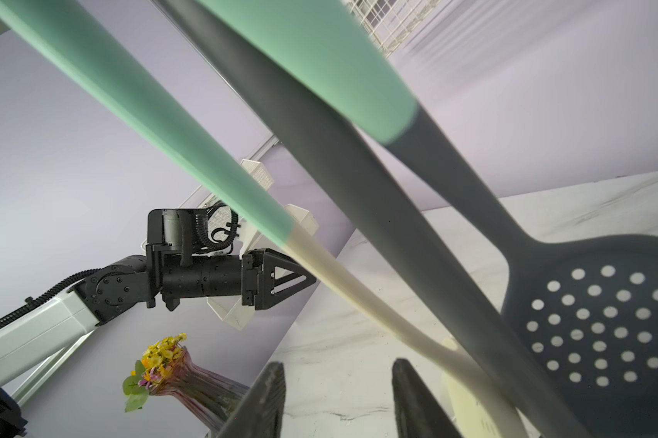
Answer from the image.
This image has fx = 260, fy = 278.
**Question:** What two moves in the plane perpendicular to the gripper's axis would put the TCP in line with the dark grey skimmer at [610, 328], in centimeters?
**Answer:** 14.9 to the right, 2.2 down

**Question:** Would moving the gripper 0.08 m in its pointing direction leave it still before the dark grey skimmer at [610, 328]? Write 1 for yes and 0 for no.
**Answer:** 0

